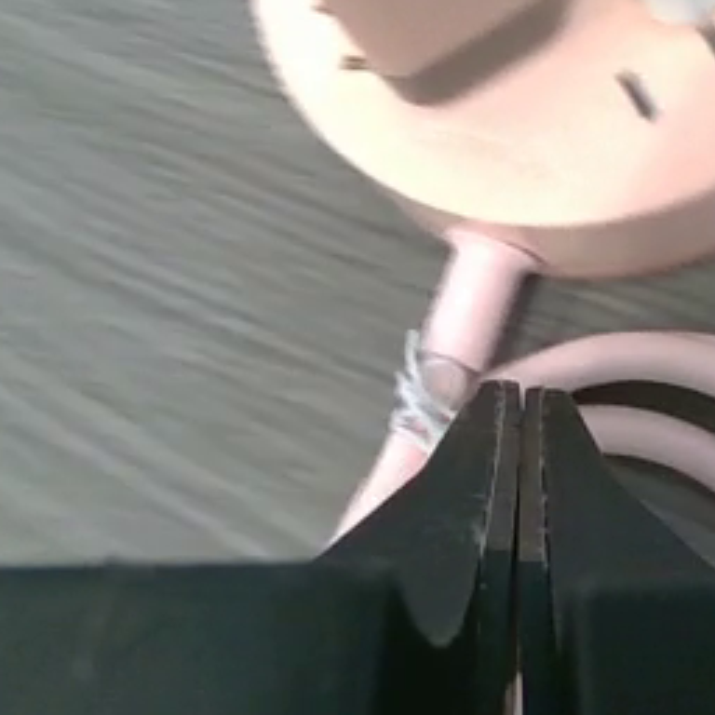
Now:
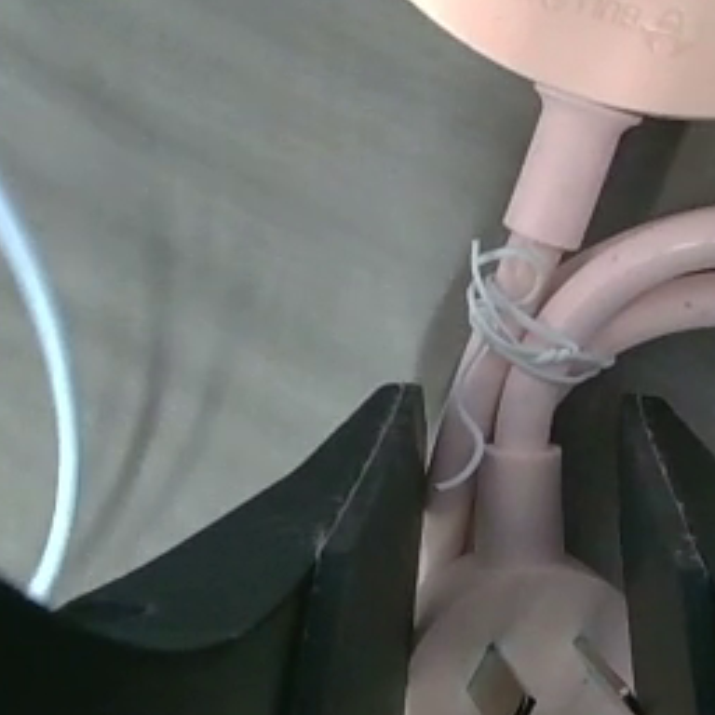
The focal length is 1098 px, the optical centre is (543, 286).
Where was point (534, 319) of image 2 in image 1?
moved
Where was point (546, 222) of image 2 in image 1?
moved
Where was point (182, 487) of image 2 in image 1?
out of view
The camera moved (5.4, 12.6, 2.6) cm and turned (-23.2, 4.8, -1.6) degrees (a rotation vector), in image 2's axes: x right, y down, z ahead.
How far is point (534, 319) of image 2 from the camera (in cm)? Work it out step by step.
Match in image 1: it moved, so can't triangulate
Estimated depth ~ 13.3 cm
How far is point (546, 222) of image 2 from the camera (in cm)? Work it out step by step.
Match in image 1: it moved, so can't triangulate
Estimated depth ~ 13.2 cm
